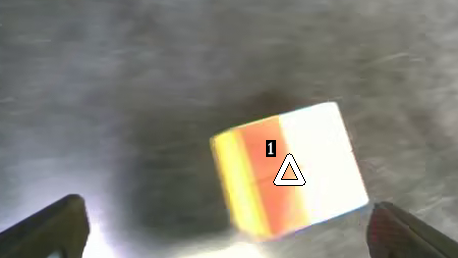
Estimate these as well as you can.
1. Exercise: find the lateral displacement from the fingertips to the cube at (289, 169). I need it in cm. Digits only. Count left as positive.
-2.7
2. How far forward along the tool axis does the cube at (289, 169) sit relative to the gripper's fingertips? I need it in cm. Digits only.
4.7
